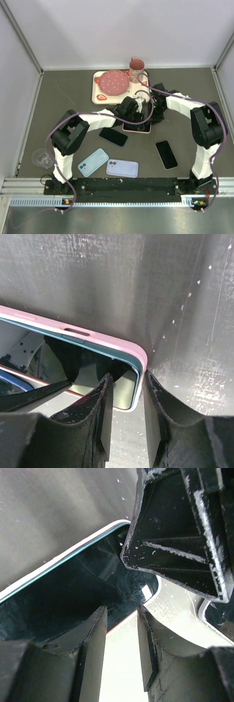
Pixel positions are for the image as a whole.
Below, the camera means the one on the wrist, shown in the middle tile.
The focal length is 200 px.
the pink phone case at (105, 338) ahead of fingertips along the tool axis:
0.014 meters
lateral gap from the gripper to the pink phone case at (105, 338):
left: 0.017 meters
